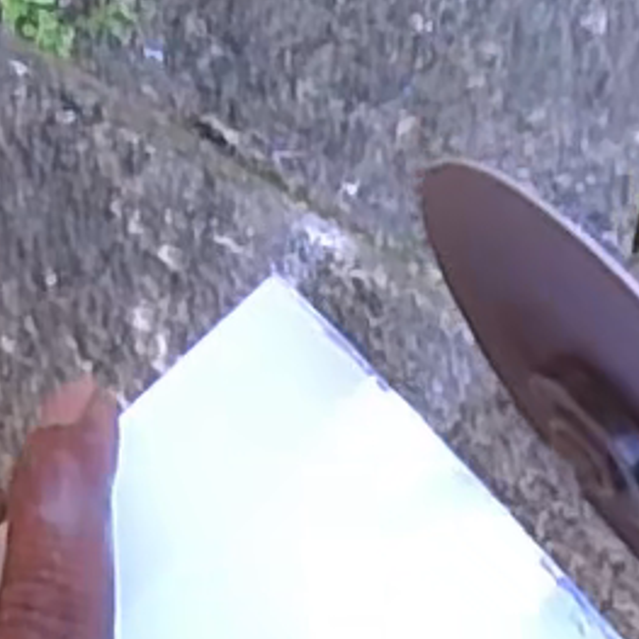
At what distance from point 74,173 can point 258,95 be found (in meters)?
0.120

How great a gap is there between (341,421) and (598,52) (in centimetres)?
34.6

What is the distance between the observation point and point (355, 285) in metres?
0.462

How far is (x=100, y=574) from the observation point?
22.9cm

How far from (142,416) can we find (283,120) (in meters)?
0.317

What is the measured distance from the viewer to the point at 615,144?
0.561 metres

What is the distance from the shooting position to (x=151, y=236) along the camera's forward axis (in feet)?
1.490

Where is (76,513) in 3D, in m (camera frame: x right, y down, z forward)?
(-0.040, 0.032, 0.230)

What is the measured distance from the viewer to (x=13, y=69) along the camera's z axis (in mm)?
454

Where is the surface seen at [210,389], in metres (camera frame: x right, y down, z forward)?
(-0.019, 0.012, 0.250)

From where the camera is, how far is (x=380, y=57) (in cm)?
55.4

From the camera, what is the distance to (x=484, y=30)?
55.5 centimetres

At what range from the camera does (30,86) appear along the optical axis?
1.489 ft

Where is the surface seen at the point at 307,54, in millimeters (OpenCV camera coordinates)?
(-5, -103, 552)

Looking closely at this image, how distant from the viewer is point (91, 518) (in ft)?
0.760
